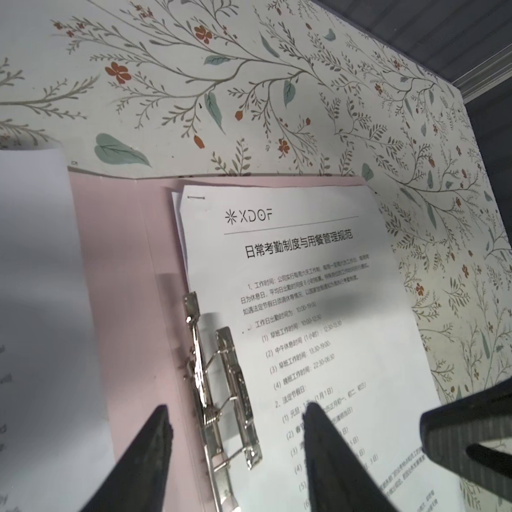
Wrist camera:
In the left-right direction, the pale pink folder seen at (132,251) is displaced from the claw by 5.7 cm left.
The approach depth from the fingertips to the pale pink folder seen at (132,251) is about 8.5 cm.
